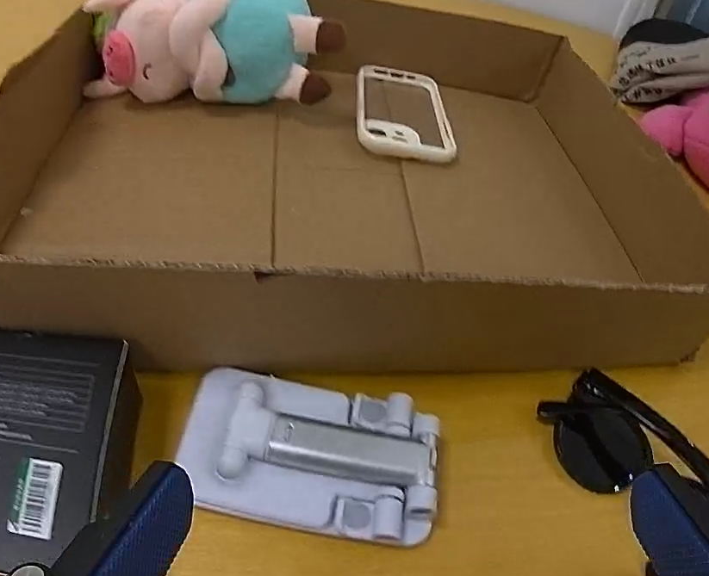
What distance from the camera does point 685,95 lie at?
57.2 centimetres

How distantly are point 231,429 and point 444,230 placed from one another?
19.6 cm

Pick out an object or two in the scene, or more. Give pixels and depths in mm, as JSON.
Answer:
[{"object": "pig plush", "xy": [203, 40], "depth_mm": 346}, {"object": "white phone case", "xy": [401, 113], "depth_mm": 437}, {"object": "shallow cardboard box", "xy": [281, 311], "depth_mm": 205}, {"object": "grey folding stand", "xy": [315, 458], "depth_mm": 201}]

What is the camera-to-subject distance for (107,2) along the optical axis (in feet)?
1.087

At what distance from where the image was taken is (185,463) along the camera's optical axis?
199 millimetres

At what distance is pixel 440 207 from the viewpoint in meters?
0.355

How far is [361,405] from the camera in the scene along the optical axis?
232 mm

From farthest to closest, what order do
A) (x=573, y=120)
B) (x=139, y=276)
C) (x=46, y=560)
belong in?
(x=573, y=120) → (x=139, y=276) → (x=46, y=560)

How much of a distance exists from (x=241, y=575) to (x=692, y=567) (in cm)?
16.6

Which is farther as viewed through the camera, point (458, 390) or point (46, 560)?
point (458, 390)

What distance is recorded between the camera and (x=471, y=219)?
35.3 centimetres

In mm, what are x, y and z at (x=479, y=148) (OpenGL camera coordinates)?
(103, 118, -425)

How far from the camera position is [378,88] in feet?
1.530

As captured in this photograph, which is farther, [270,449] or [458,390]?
[458,390]

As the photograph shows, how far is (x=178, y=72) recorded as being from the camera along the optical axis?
0.363m

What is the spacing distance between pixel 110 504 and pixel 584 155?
1.422ft

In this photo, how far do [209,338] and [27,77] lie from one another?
232 millimetres

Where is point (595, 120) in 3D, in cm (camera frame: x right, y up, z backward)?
(20.4, 14.8, -40.7)
